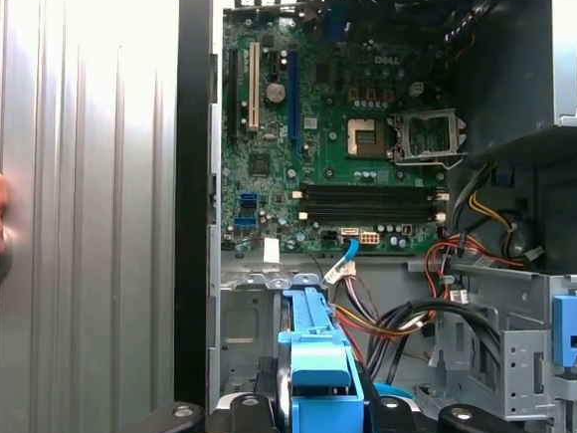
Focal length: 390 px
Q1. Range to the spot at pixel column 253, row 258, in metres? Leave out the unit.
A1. 0.396

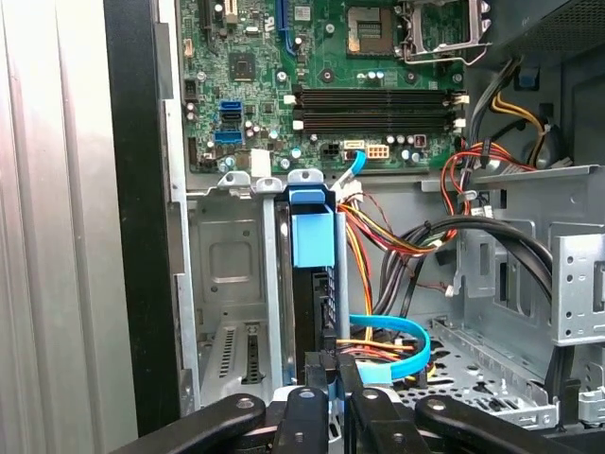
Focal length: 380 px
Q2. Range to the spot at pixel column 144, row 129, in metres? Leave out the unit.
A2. 0.155

